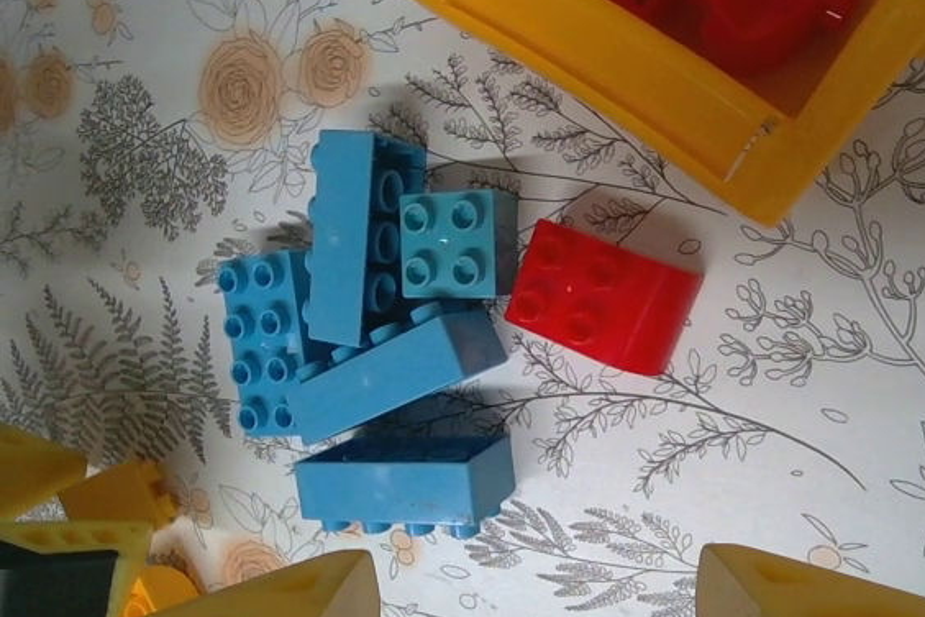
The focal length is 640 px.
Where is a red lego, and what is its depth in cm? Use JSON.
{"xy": [592, 296], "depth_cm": 17.8}
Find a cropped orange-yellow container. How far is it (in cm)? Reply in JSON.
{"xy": [756, 140], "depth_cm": 13.7}
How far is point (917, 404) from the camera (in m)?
0.169
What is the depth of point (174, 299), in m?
0.260
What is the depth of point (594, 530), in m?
0.206
